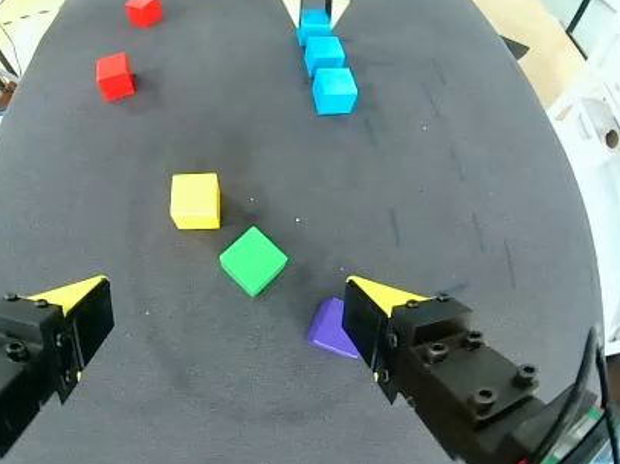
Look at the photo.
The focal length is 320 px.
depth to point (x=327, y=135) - 26.4cm
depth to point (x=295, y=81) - 27.8cm
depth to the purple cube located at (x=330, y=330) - 18.6cm
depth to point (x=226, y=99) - 26.0cm
